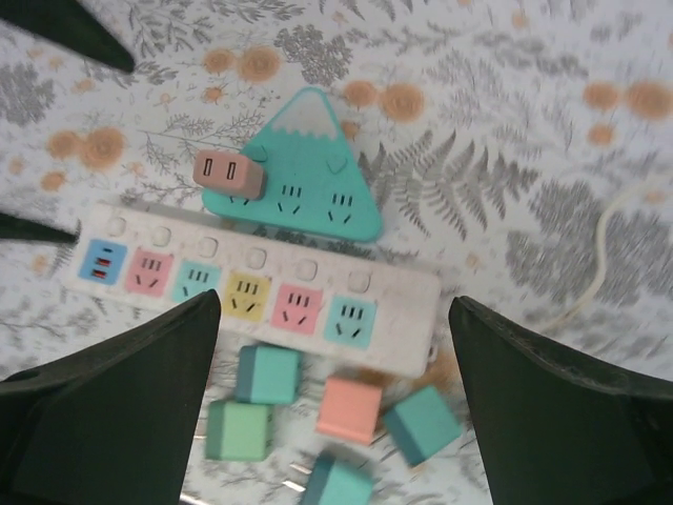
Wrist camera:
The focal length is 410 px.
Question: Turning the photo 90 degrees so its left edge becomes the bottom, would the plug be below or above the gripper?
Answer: below

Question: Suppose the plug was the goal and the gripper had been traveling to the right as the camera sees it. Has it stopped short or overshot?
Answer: overshot

